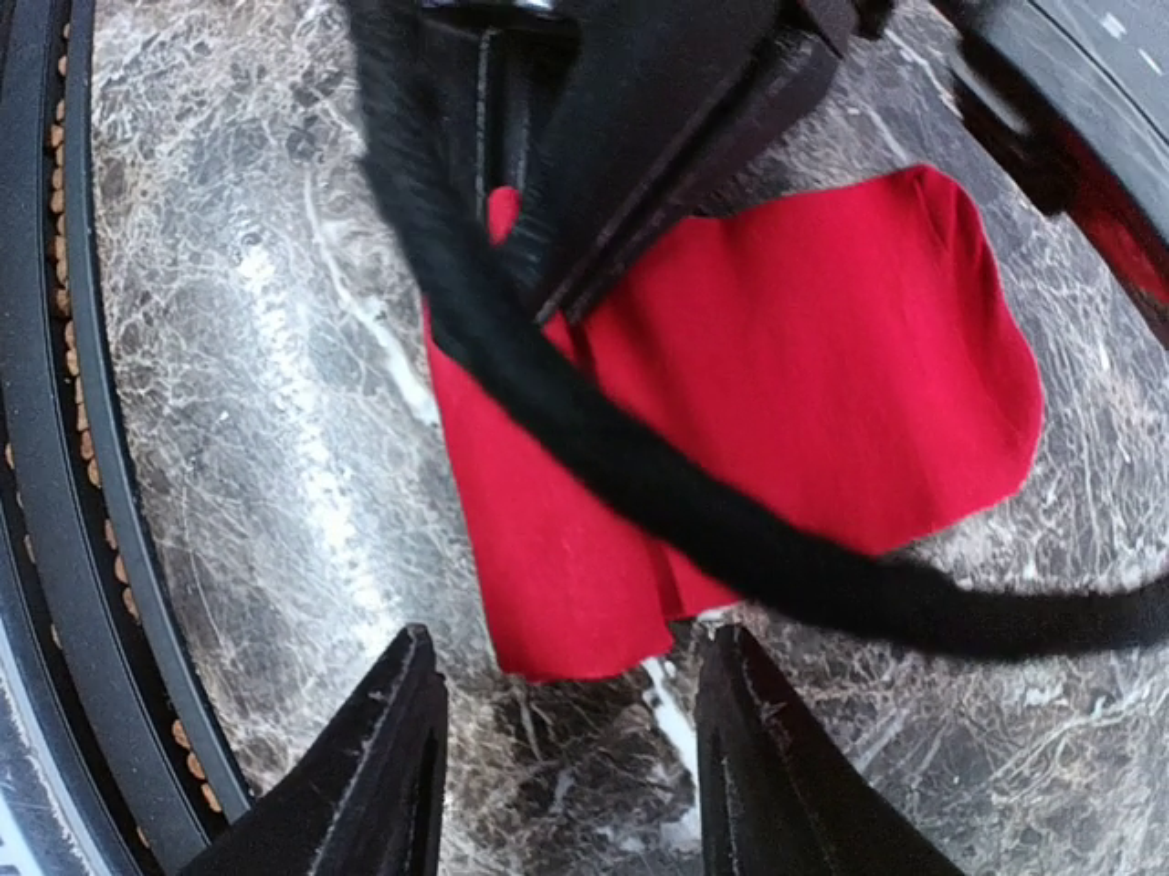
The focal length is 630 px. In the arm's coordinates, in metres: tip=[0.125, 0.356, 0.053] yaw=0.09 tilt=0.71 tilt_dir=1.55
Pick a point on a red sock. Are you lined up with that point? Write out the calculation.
Red sock: pixel (822, 345)
Where the gripper would land if lowered straight down: (562, 630)
Gap right in the picture ≈ 0.057 m
Gap up in the picture ≈ 0.055 m
Picture right, in the arm's axes = (cos(yaw), sin(yaw)) = (cos(0.09), sin(0.09)) = (0.996, 0.090)
Picture up, in the arm's axes = (-sin(yaw), cos(yaw)) = (-0.090, 0.996)
Move = gap right * picture right + gap up * picture up = 0.057 * (0.996, 0.090) + 0.055 * (-0.090, 0.996) = (0.052, 0.060) m
New position = tip + move = (0.125, 0.356) + (0.052, 0.060) = (0.177, 0.416) m
Distance to move = sqrt(0.052^2 + 0.060^2) = 0.079 m
Lined up (within 0.02 m)? 0.079 >= 0.02, so no
